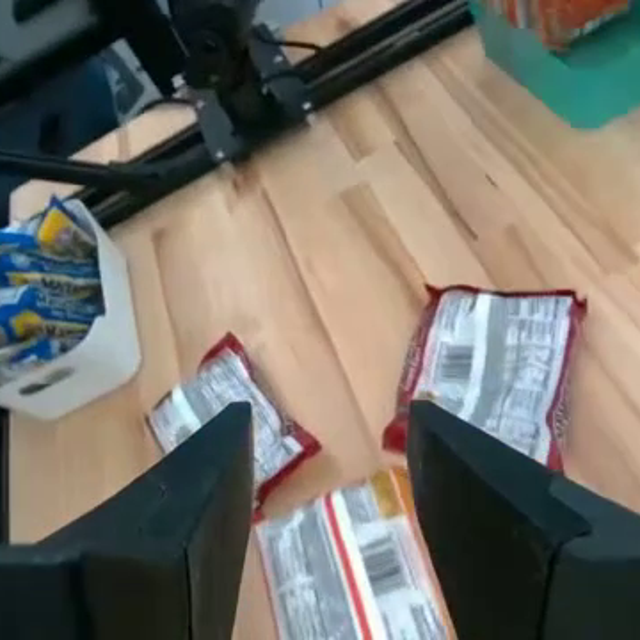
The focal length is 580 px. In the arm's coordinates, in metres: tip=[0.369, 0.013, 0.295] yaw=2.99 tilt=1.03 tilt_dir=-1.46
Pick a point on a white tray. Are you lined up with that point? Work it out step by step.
White tray: pixel (82, 363)
Where the gripper would land if lowered vertically: (502, 628)
Gap right in the image ≈ -0.295 m
Gap up in the image ≈ 0.211 m
Image right, in the arm's axes = (cos(yaw), sin(yaw)) = (cos(2.99), sin(2.99)) = (-0.989, 0.151)
Image up, in the arm's axes = (-sin(yaw), cos(yaw)) = (-0.151, -0.989)
Move = gap right · image right + gap up · image up = -0.295 · (-0.989, 0.151) + 0.211 · (-0.151, -0.989) = (0.260, -0.253) m
Goal = tip + move = (0.369, 0.013) + (0.260, -0.253) = (0.629, -0.240) m
Distance to move = √(0.260² + (-0.253)²) = 0.363 m
Lined up (within 0.02 m)? 0.363 ≥ 0.02, so no
